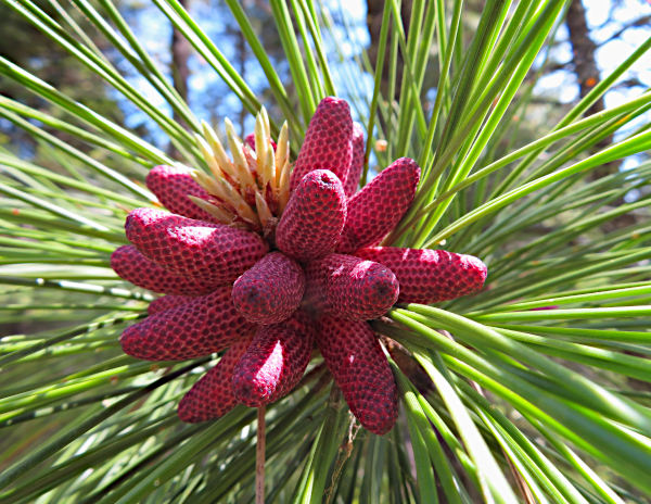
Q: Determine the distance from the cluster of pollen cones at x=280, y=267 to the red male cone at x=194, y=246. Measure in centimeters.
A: 1.6 cm
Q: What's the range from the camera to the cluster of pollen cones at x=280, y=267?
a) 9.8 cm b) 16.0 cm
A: a) 9.8 cm
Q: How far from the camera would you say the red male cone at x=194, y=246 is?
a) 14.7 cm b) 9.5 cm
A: b) 9.5 cm
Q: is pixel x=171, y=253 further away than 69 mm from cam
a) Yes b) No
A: a) Yes
